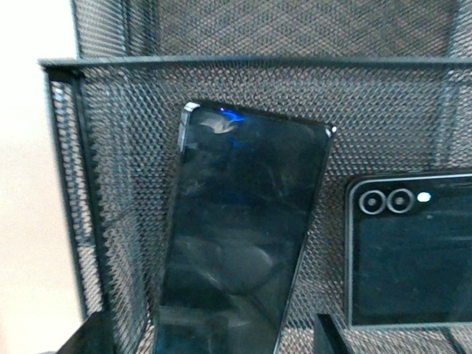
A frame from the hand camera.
[request] Working rightmost-first in the camera view, which should be grasped before the other, the long black slab phone seen at (236, 267) or the squarish black folded phone seen at (421, 250)?
[1] the squarish black folded phone
[2] the long black slab phone
[reply] 1
[request] Drawing a vertical divider line midway between the long black slab phone seen at (236, 267) and the squarish black folded phone seen at (421, 250), which side of it is the long black slab phone seen at (236, 267) on, right or left?
[1] right
[2] left
[reply] 2
